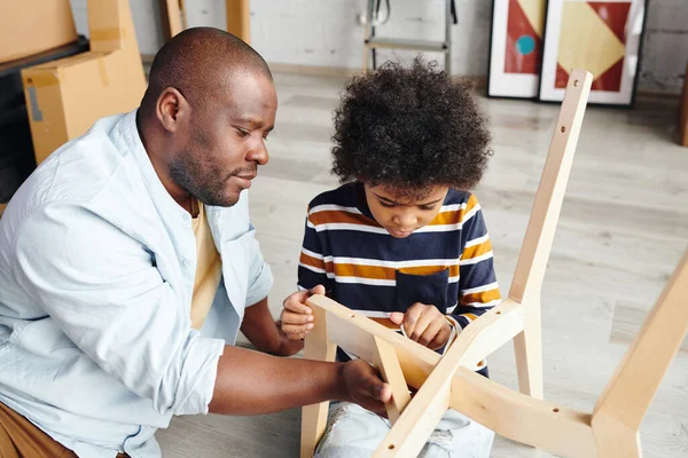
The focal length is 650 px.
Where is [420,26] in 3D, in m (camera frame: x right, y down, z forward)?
(0.39, -1.03, 3.29)

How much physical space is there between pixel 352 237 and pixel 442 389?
368 mm

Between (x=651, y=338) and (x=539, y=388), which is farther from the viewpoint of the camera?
(x=539, y=388)

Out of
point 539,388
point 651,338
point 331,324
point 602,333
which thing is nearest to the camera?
point 651,338

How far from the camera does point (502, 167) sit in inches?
94.1

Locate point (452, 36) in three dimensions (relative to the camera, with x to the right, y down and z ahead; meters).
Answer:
(0.55, -0.98, 3.28)

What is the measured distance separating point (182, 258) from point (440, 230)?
40 cm

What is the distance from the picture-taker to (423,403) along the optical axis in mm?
672

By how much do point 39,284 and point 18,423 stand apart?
0.85 ft

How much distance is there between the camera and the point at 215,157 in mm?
918

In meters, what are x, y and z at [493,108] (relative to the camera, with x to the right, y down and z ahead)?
(0.70, -0.56, 3.01)

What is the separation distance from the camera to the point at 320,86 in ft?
11.3

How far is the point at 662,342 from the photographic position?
57 cm

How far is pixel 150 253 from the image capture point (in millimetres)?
932

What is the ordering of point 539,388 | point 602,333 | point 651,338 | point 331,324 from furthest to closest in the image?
point 602,333, point 539,388, point 331,324, point 651,338

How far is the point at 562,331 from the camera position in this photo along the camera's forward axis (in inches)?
59.2

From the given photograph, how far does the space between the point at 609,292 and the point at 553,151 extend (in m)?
0.95

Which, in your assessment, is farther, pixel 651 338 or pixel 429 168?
pixel 429 168

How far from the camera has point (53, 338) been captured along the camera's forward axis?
0.94 m

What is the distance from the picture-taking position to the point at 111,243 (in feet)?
2.78

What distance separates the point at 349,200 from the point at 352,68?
105 inches

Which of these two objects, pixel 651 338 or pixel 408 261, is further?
pixel 408 261

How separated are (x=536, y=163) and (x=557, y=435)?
6.20 feet
